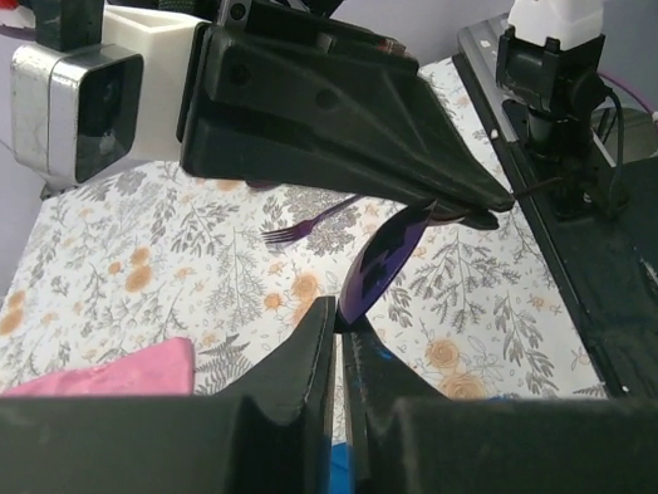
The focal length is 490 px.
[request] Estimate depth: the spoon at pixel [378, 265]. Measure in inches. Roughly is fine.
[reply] 5 in
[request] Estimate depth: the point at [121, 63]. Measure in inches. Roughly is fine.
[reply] 7 in
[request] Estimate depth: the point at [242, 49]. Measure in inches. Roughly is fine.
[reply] 7 in
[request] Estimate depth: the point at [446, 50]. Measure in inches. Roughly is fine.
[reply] 29 in
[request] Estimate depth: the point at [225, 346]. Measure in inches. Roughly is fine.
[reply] 21 in
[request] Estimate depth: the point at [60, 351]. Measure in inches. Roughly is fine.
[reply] 24 in
